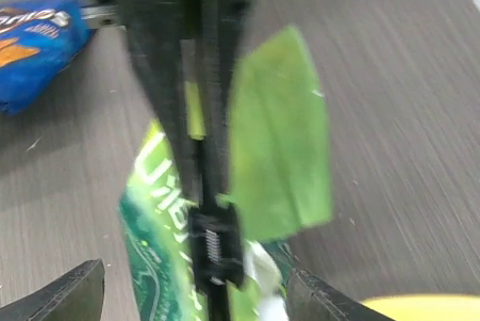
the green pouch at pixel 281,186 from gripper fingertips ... 5.5 inches
